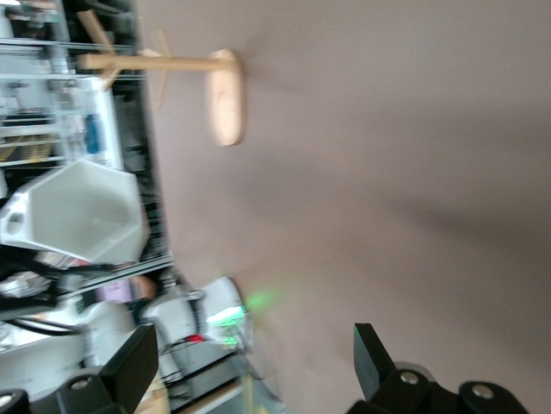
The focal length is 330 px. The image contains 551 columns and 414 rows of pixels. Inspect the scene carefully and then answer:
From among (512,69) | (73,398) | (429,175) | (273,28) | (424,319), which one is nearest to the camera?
(73,398)

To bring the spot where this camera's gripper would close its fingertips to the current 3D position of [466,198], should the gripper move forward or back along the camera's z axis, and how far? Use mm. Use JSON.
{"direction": "forward", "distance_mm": 219}

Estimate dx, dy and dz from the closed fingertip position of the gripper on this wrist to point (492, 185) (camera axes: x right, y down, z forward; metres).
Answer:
(0.242, -0.084, 0.192)

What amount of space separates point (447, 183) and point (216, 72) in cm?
61.4

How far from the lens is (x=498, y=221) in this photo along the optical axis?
0.36 metres

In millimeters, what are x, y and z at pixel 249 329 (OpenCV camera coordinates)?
(-86, 368, 1009)

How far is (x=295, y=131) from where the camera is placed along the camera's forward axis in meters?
0.62

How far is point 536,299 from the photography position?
0.34 m

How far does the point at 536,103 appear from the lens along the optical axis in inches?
12.15

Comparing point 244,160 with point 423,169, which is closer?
point 423,169

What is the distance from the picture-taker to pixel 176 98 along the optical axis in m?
1.12

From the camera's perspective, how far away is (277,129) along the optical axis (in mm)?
669

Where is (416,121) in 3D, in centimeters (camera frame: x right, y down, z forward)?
(17.3, -10.9, 41.5)

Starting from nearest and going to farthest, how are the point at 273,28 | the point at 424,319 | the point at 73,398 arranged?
the point at 73,398, the point at 424,319, the point at 273,28

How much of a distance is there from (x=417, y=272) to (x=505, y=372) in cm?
14.5

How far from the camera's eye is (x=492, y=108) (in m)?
0.34

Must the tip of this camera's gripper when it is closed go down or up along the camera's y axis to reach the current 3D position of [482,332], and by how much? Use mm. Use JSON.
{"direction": "down", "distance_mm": 90}

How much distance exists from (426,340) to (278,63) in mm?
525

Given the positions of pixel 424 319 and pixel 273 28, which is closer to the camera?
pixel 424 319

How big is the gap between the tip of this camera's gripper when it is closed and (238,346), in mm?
948

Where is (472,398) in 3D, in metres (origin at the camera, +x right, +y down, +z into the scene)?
(0.055, 0.053, 0.093)

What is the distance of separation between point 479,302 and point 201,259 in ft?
3.29

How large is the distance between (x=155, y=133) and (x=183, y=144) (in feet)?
1.12

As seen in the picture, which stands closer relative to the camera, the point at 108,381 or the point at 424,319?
the point at 108,381

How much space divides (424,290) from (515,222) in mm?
156

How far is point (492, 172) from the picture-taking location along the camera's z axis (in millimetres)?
353

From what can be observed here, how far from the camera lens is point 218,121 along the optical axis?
85.9 centimetres
